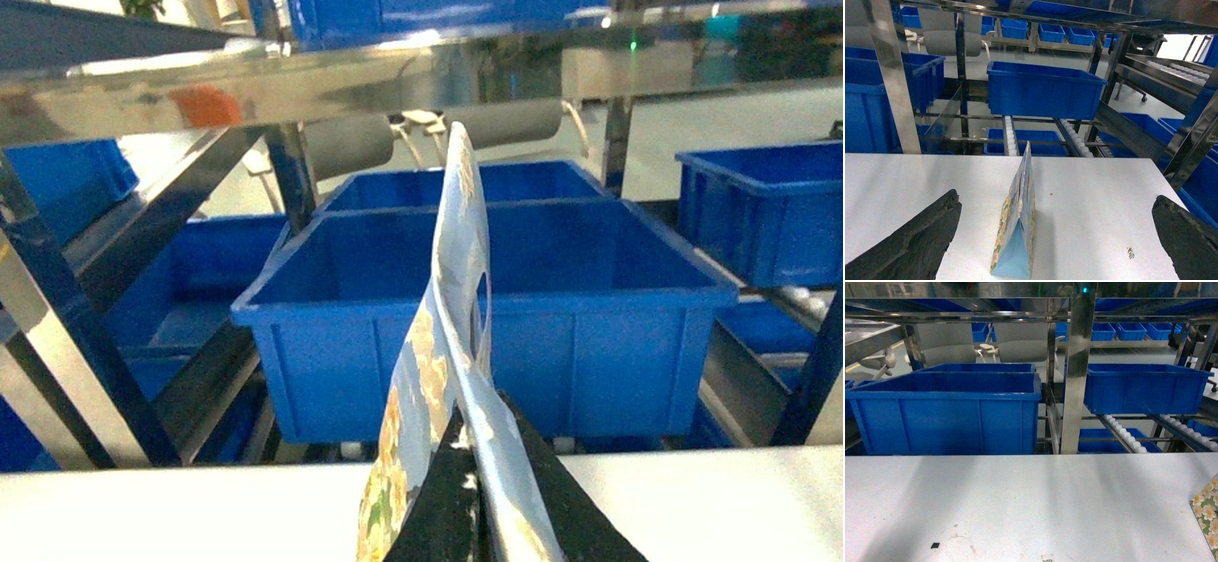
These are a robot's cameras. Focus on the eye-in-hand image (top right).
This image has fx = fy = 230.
fingertips to the flower gift bag seen at (1017,224) along approach axis	3.4 in
the flower gift bag seen at (1017,224) left-right relation to gripper	left
